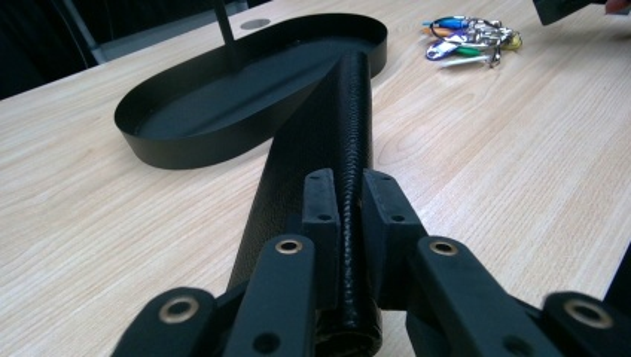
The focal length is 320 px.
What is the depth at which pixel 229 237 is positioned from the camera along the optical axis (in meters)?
0.205

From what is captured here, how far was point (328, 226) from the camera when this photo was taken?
78 millimetres

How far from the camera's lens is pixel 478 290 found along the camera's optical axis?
0.058 metres

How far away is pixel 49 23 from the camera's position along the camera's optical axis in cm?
137.3

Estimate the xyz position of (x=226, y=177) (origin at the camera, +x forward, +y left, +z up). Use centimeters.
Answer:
(24.7, 6.8, 0.1)

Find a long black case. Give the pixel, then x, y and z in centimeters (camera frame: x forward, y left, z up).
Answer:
(350, 149), at (15.0, -1.6, 1.4)

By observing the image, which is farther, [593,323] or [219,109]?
[219,109]

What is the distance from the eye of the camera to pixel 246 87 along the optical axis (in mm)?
352

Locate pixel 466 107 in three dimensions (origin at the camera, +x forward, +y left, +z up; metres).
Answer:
(0.276, -0.129, 0.061)

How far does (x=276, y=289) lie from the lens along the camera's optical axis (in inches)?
2.31

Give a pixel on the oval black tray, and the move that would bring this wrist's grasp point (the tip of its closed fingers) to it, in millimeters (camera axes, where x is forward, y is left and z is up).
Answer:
(246, 89), offset (233, 84, 103)

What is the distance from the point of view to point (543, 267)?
0.539 feet

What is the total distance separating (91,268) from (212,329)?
18.9 cm

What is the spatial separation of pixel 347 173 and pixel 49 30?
181.5 cm

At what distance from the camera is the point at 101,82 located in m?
0.418

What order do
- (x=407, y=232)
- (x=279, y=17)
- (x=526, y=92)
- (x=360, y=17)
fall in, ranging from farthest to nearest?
1. (x=279, y=17)
2. (x=360, y=17)
3. (x=526, y=92)
4. (x=407, y=232)

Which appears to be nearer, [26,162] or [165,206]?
[165,206]

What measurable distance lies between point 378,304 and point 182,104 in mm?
321

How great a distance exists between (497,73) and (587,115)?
0.290 ft
